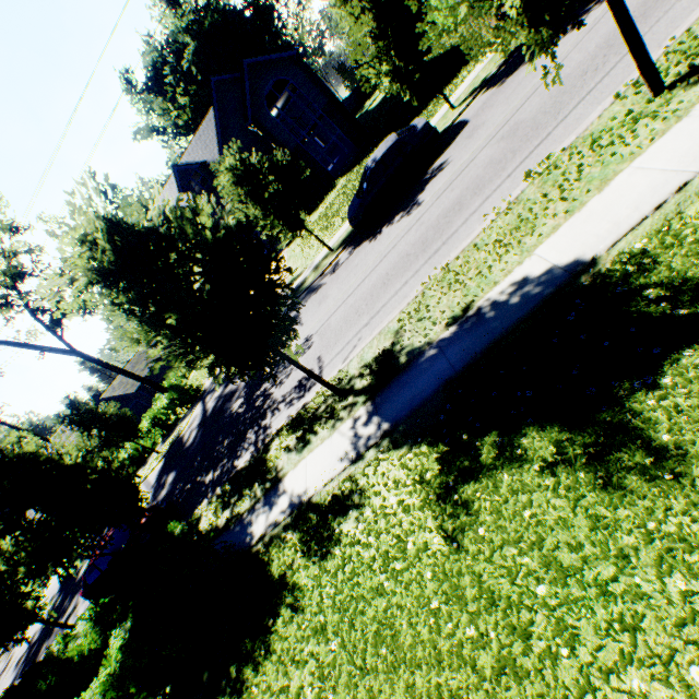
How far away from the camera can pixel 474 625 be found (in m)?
3.28

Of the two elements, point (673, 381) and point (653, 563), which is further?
point (673, 381)

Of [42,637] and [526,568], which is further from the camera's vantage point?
[42,637]

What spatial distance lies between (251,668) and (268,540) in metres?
2.24

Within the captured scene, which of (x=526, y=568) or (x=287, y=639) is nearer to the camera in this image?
(x=526, y=568)

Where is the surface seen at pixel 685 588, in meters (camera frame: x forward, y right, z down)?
(2.40, 2.31, 1.64)

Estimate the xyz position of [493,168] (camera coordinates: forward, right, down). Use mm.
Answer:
(9219, 3788, -4768)

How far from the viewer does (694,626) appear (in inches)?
90.8

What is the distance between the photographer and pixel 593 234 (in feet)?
17.1

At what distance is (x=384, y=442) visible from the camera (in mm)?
6234

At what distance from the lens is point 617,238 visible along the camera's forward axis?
4.84 meters

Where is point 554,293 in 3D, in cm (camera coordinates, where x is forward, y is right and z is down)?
(517, 303, -83)

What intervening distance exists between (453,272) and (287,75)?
23.1m

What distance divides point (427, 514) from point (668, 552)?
251 cm

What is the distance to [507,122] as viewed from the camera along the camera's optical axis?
33.3ft

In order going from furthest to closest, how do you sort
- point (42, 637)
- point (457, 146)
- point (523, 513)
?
point (42, 637) > point (457, 146) > point (523, 513)

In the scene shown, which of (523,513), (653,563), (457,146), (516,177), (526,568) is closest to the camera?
(653,563)

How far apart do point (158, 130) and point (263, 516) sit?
259 ft

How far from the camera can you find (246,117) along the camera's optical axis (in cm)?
2320

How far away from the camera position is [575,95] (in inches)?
318

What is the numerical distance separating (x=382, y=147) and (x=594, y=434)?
45.5 ft

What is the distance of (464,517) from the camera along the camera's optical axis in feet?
13.7

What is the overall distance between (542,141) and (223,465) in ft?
44.5
